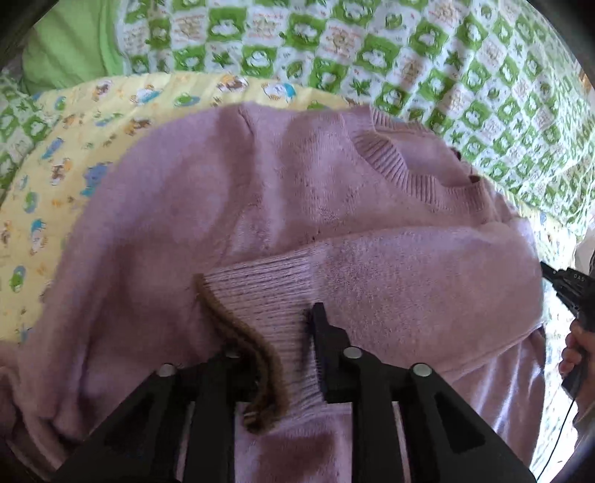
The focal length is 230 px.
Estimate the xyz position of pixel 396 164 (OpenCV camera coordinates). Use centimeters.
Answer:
(9.6, -7.8, 18.6)

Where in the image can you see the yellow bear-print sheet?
(45,193)

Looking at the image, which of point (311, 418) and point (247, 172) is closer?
point (311, 418)

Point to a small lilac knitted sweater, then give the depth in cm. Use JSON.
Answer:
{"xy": [260, 193], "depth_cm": 14.5}

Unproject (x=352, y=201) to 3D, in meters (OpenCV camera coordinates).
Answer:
(0.044, -0.035, 0.164)

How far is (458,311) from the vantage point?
0.143 metres

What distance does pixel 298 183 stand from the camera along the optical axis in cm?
15.6

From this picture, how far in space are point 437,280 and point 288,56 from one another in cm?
28.2

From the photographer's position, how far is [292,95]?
0.755 feet

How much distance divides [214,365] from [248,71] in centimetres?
31.6

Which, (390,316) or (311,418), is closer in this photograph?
(311,418)

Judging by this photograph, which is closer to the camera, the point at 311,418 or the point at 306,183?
the point at 311,418

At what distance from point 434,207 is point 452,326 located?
4.33 inches

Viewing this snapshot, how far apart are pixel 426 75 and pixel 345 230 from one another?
0.207m

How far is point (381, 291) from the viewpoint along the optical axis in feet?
0.451

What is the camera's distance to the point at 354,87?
0.702ft

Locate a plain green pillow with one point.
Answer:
[71,45]

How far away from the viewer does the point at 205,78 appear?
0.760 ft

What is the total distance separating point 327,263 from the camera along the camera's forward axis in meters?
0.136

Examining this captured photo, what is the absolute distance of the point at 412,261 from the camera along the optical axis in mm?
151
